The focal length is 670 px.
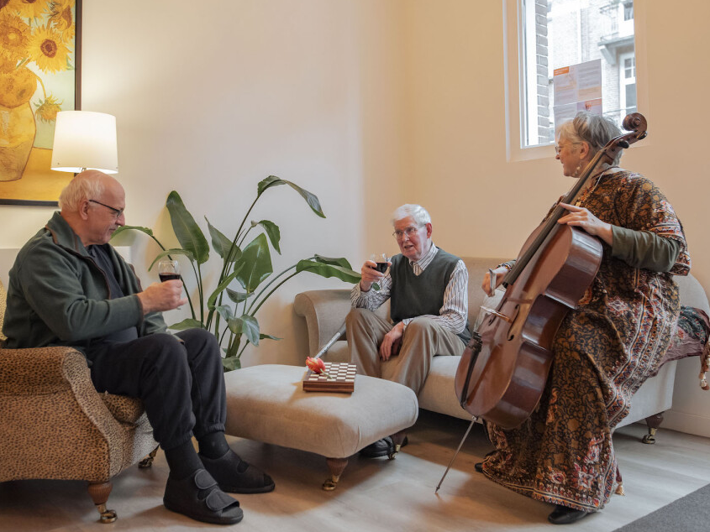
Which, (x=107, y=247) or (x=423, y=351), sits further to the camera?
(x=423, y=351)

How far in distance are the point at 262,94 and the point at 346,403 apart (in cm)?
218

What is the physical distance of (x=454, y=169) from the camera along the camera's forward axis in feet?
14.2

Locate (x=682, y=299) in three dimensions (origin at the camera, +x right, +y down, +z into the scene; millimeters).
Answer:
(1453, 145, 3055)

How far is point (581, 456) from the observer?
215cm

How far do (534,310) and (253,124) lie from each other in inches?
91.3

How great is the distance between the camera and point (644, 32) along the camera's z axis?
3377 millimetres

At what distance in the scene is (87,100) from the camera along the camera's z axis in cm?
320

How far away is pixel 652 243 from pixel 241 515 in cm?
156

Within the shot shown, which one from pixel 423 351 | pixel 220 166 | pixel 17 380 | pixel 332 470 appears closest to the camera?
pixel 17 380

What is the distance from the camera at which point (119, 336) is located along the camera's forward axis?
233 centimetres

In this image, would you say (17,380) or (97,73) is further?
(97,73)

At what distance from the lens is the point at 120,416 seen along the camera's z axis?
218 centimetres

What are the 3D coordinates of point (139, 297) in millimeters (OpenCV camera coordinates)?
(-709, 104, 2183)

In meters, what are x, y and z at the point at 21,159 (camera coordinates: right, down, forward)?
(-1.52, -0.48, 2.97)

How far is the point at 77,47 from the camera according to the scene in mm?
3139

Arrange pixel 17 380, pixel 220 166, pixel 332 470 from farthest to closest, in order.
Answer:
pixel 220 166
pixel 332 470
pixel 17 380

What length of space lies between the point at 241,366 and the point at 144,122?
1.42 metres

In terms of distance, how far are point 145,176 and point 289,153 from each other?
0.95 metres

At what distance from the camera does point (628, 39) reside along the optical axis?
11.6 ft

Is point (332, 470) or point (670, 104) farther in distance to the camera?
point (670, 104)

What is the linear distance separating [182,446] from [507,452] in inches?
43.6

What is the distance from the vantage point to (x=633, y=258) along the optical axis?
220 cm
